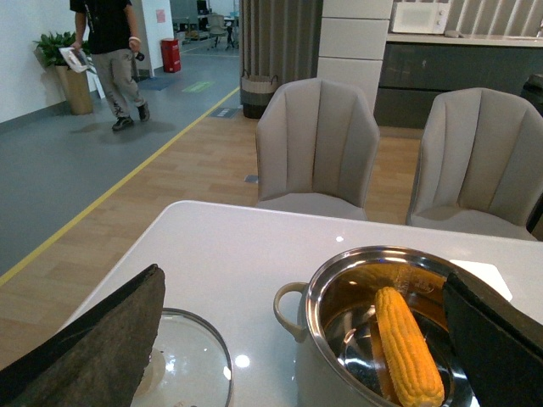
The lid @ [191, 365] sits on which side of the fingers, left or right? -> My answer: left.
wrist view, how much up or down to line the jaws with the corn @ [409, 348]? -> I'd say 25.6 cm down.
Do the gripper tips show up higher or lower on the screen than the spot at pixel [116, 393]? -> In the picture, the gripper tips appear higher than the spot at pixel [116, 393].
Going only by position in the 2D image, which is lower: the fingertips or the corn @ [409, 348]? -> In the 2D image, the corn @ [409, 348] appears lower than the fingertips.
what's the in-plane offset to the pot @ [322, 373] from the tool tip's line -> That's 4.3 cm right and 23.7 cm down.
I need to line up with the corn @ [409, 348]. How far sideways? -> Estimate: 14.8 cm right.
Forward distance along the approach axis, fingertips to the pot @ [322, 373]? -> 12.9 cm forward.
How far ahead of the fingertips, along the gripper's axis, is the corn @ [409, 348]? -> Still 17.3 cm.
